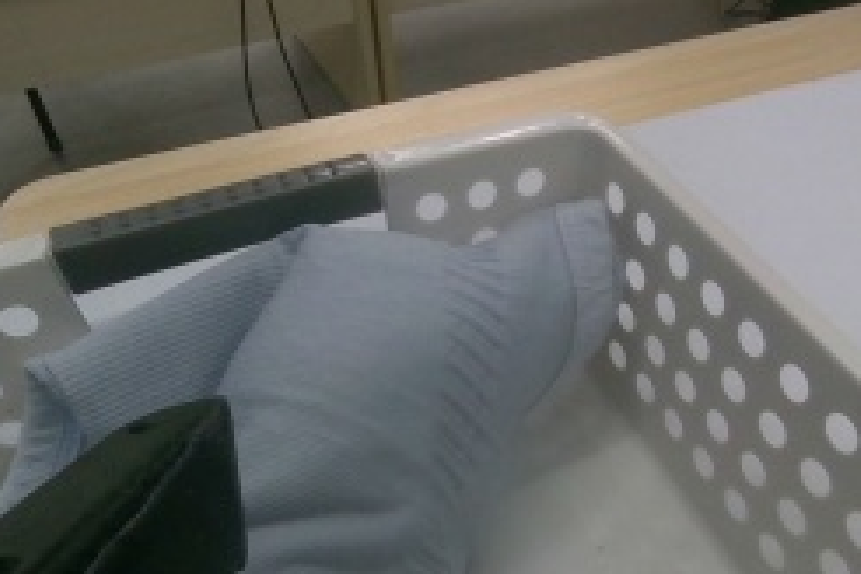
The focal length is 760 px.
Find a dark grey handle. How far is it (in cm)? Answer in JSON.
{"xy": [113, 246], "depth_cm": 17.6}
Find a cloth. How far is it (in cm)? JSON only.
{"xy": [383, 344], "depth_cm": 16.2}
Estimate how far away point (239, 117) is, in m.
1.537
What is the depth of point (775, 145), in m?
0.357
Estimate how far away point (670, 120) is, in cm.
37.0
